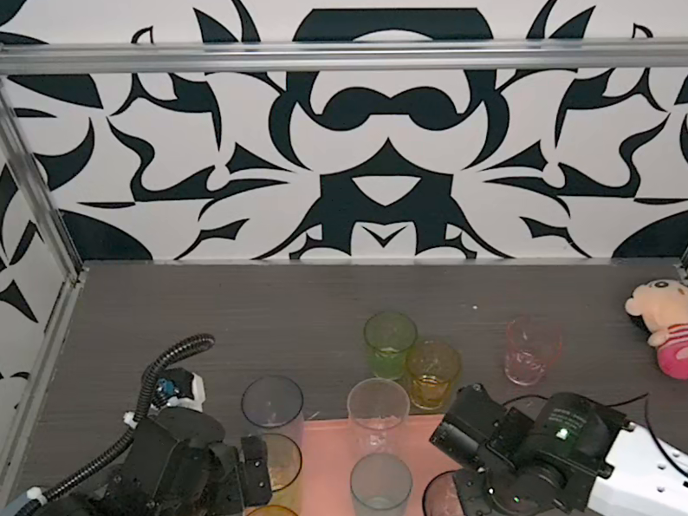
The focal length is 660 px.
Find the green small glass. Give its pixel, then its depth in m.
(390, 340), 1.089 m
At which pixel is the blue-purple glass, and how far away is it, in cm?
(271, 402), 88.0 cm
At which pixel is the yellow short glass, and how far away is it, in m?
(432, 365), 1.041 m
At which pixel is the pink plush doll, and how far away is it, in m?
(673, 314), 1.079 m
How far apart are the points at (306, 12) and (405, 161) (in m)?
0.297
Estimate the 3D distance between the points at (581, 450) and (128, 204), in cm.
95.3
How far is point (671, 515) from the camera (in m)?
0.476
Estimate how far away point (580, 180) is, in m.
1.159
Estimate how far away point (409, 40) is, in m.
0.965
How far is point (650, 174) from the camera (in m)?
1.151
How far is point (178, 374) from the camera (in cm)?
63.0
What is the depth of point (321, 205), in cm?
118.4
